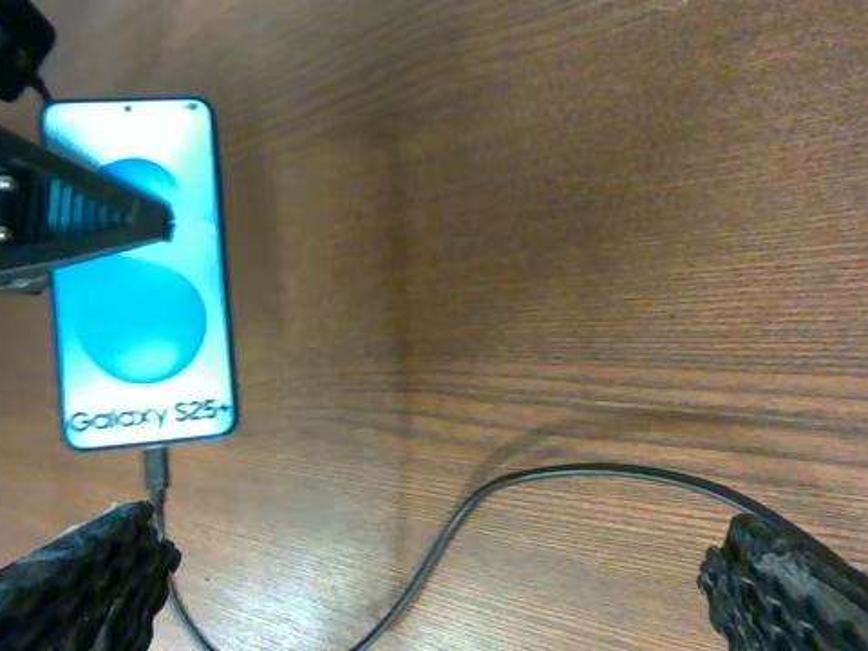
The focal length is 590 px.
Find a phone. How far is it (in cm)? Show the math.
Pixel: (143, 297)
Endpoints: (125, 100), (151, 443)
Size in the image = √((151 - 125)² + (443 - 100)²) = 344 px
Real size ≈ 15.5 cm
Depth = focal length · real size / size in the image = 590 · 15.5 / 344 = 26.6 cm
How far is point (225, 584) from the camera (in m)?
0.366
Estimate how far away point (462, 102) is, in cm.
27.0
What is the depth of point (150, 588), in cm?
9.1
